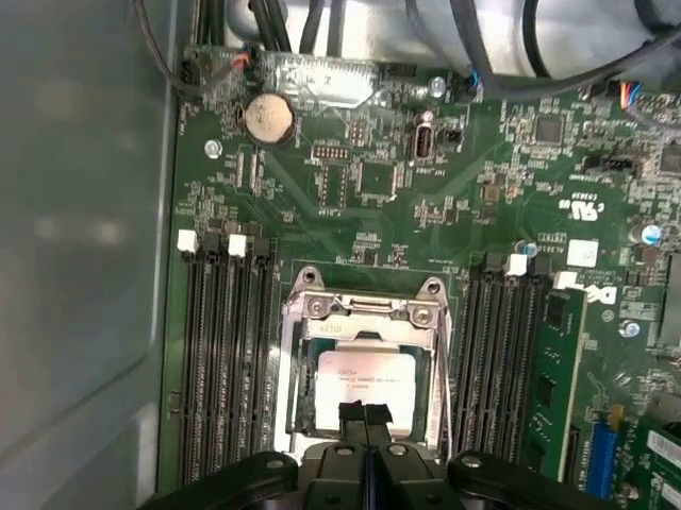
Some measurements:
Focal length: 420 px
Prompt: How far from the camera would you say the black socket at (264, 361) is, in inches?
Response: 7.6 in from the camera.

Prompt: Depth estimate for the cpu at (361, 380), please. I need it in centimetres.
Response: I'd say 18.6 cm.

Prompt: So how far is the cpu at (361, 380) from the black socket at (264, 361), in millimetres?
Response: About 45 mm.

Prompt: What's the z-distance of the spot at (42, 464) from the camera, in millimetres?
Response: Looks like 117 mm.

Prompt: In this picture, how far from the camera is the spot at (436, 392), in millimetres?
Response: Around 194 mm.

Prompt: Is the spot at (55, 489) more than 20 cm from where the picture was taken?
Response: no

